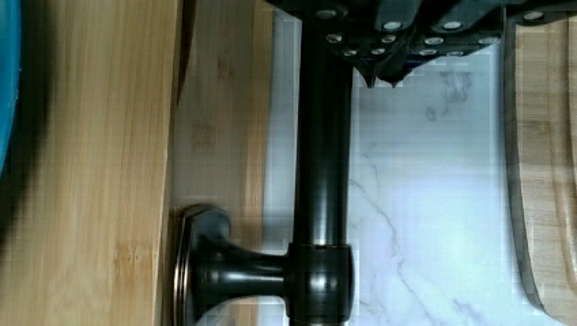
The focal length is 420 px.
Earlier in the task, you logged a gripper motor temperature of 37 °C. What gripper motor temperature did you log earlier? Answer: I logged a gripper motor temperature of 37 °C.
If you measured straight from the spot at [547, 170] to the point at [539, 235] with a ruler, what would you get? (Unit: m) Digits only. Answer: 0.032
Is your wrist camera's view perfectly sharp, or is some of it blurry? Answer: Some of it is blurry
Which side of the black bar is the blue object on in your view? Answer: The left side
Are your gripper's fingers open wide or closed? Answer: Closed, or nearly so
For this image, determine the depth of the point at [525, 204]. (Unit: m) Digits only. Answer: 0.205
